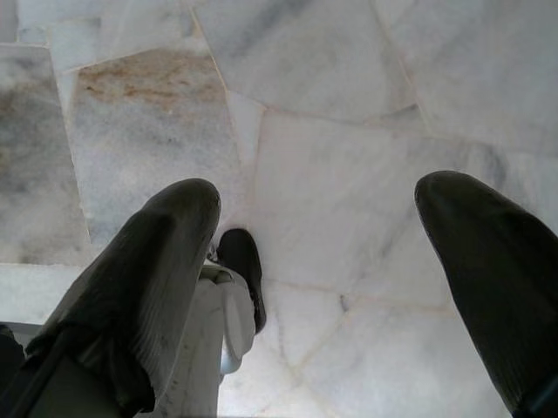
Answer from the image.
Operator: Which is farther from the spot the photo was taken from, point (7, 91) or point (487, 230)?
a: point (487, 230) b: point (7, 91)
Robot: b
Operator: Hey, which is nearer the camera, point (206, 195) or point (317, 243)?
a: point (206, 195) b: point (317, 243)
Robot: a
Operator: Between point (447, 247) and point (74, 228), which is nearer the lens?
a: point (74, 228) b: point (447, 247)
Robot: b
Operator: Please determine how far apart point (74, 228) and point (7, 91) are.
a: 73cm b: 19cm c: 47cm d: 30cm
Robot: d
